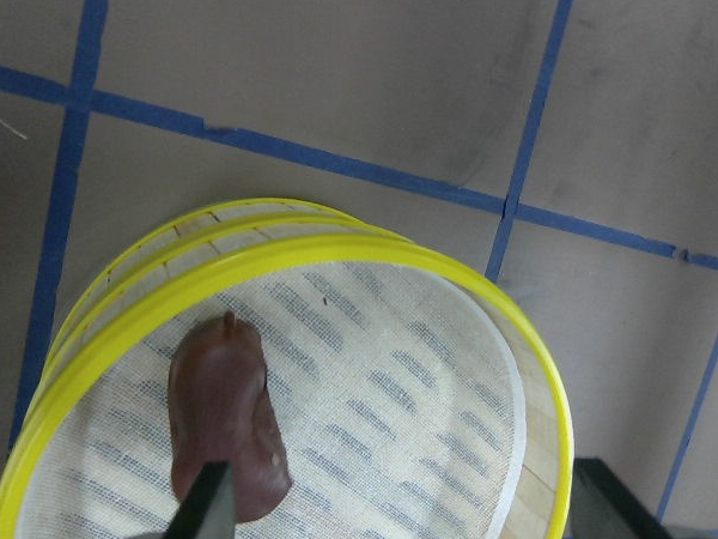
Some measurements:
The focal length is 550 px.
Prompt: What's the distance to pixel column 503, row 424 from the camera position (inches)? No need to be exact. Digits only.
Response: 10

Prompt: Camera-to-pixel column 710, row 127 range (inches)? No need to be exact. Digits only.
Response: 16

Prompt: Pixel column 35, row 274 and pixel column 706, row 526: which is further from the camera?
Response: pixel column 706, row 526

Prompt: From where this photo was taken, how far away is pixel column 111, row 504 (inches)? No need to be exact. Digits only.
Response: 8

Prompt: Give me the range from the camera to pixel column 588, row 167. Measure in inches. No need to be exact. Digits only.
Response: 14

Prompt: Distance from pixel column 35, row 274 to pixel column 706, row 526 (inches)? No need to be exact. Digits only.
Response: 23

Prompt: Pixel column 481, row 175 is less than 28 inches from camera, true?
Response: Yes.

